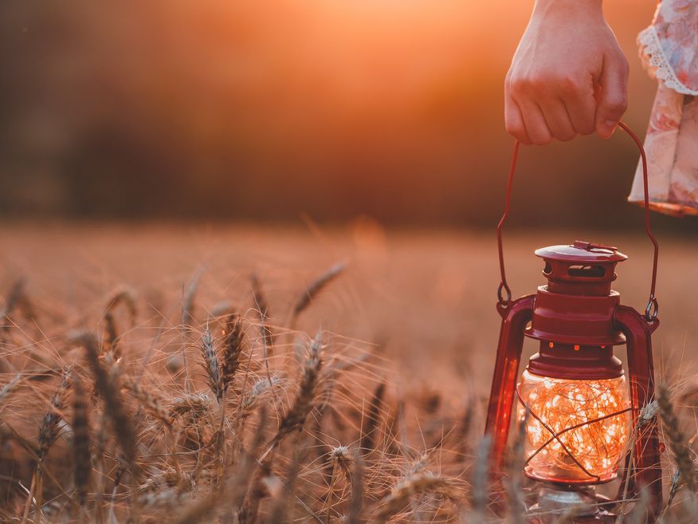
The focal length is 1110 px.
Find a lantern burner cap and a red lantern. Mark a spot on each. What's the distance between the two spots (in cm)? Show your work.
Lantern burner cap: at (581, 253), depth ≈ 73.9 cm
Red lantern: at (578, 388), depth ≈ 79.1 cm
Difference across the image ≈ 9.5 cm
Depth difference = 79.1 − 73.9 = 5.2 cm
Straight-line distance = √(difference across the image² + depth difference²) = √(9.5² + 5.2²) = 10.8 cm
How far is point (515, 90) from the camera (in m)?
0.743
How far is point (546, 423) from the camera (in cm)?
80.5
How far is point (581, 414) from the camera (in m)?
0.794
